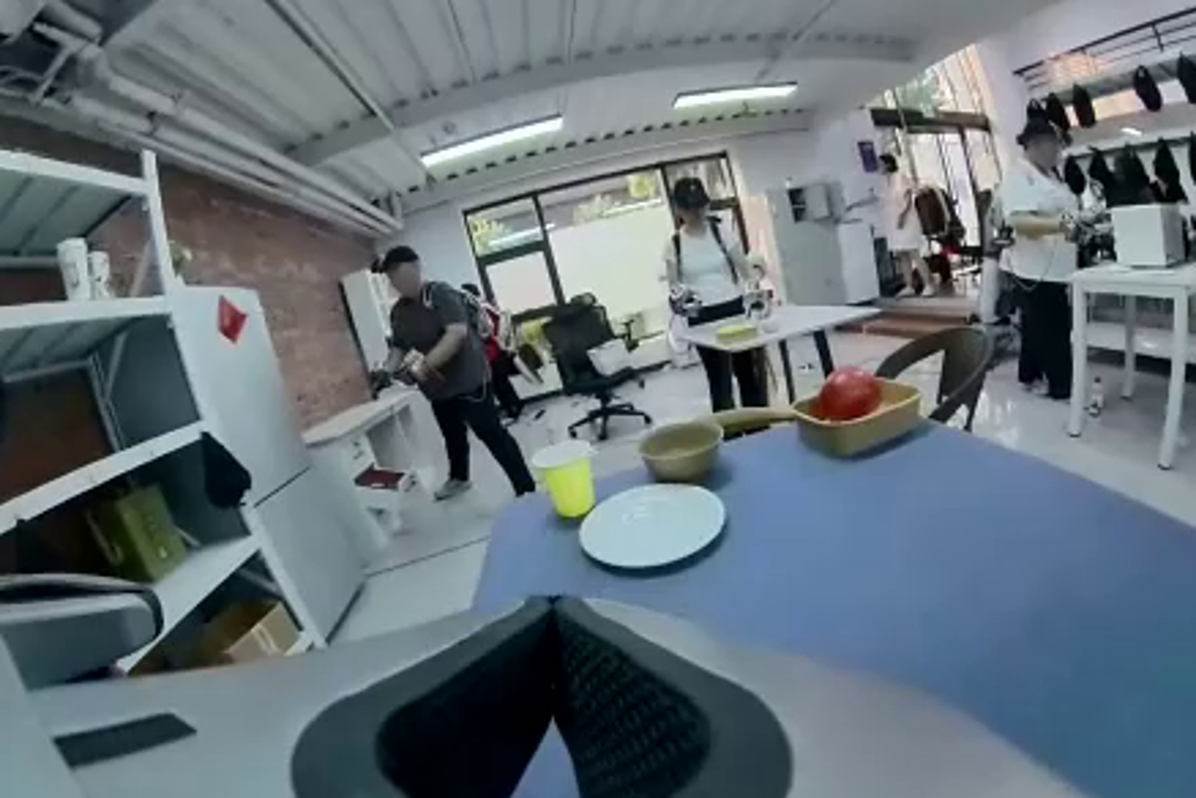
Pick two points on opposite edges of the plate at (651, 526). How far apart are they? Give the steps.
Real size ≈ 15.0 cm
Edge pixels: (582, 526), (722, 526)
Apparent size = 722 - 582 = 140 px
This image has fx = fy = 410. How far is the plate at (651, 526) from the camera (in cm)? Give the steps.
Distance = focal length * real size / apparent size = 410 * 15.0 / 140 = 43.9 cm
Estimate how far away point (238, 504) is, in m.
1.17
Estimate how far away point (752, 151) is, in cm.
432.6
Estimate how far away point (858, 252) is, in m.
4.27
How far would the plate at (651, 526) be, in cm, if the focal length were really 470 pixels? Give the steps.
Distance = focal length * real size / apparent size = 470 * 15.0 / 140 = 50.4 cm
